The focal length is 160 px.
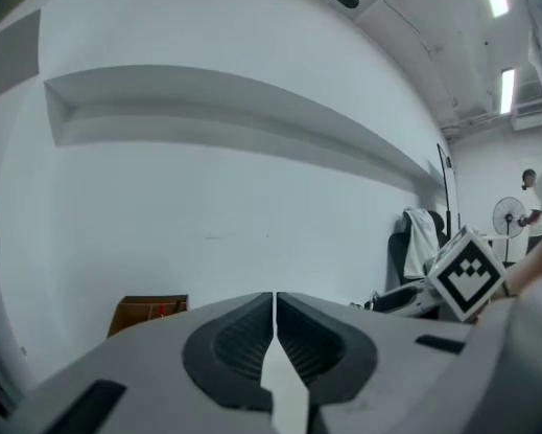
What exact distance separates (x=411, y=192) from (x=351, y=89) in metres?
1.137

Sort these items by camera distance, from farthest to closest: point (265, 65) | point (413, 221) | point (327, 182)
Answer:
point (413, 221), point (327, 182), point (265, 65)

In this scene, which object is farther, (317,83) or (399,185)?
(399,185)

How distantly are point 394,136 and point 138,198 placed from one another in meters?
1.158

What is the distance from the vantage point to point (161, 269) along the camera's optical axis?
1.271 feet

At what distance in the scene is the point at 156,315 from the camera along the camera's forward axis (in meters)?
0.306

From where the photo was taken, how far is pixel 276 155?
0.559 m

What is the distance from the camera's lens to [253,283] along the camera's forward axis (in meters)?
0.501

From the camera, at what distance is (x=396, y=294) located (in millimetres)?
189

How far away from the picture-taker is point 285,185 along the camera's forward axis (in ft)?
1.868

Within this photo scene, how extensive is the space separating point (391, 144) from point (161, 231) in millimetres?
1070

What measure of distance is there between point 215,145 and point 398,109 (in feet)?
3.871

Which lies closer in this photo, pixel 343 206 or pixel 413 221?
pixel 343 206

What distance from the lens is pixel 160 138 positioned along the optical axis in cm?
39.5

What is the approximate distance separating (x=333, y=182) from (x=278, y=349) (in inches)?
29.06

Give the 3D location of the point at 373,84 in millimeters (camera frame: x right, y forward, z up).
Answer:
(586, 634, 752)

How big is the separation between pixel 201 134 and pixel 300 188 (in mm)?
402

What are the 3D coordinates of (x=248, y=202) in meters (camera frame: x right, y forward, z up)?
(-0.075, 0.507, 0.048)

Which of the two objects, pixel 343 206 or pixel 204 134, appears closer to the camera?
pixel 204 134

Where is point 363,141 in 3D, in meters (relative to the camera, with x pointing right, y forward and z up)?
(0.473, 0.684, 0.380)

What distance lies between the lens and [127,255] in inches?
13.71

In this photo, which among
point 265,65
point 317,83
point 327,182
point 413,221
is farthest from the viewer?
point 413,221

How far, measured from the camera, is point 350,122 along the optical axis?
54.2 cm
